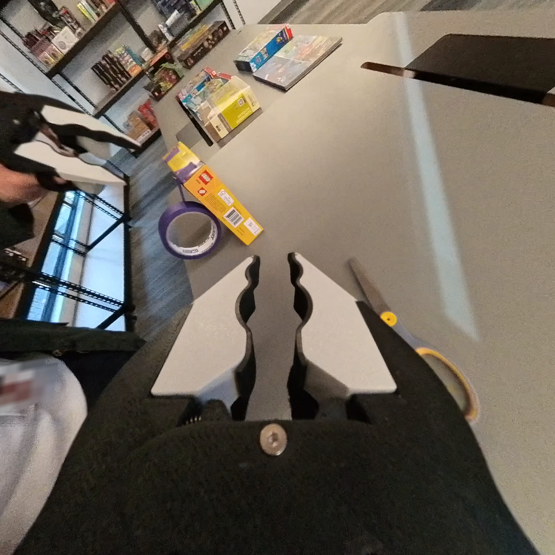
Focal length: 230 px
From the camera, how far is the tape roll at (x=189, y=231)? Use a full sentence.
From the lens, the tape roll at (x=189, y=231) is about 55.8 centimetres away.
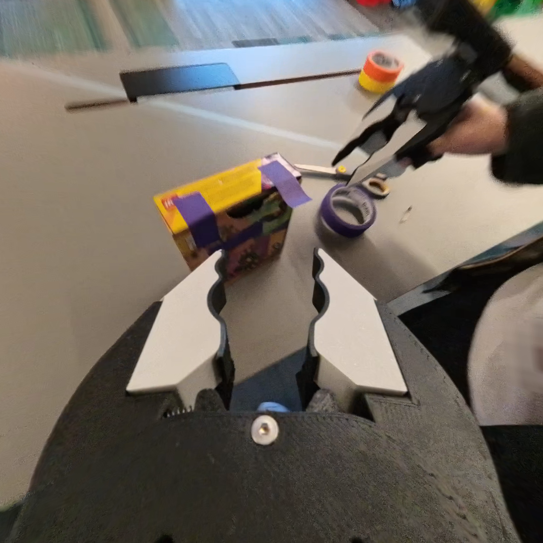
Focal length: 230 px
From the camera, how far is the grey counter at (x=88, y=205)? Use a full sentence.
From the lens, the grey counter at (x=88, y=205) is about 36.6 centimetres away.
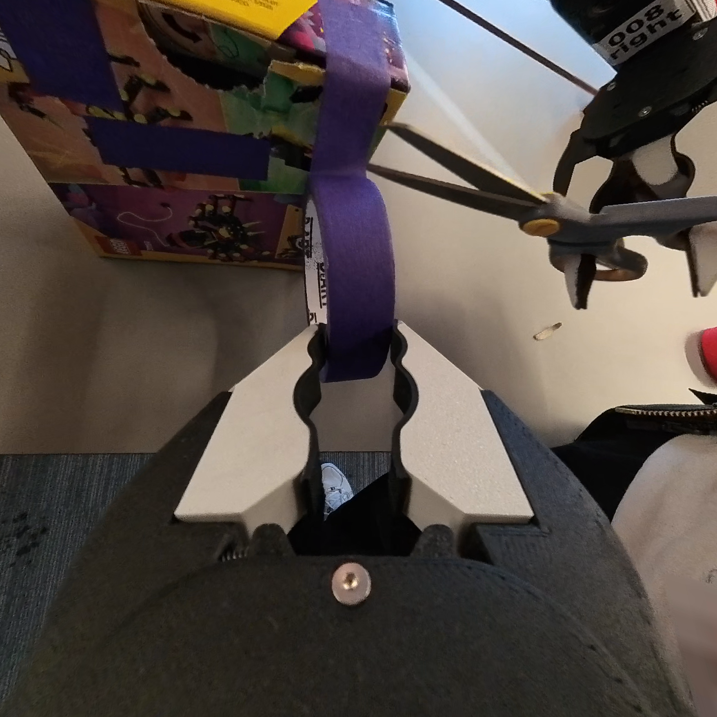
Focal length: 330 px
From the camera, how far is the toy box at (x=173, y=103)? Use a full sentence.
From the lens, the toy box at (x=173, y=103) is about 12.1 centimetres away.
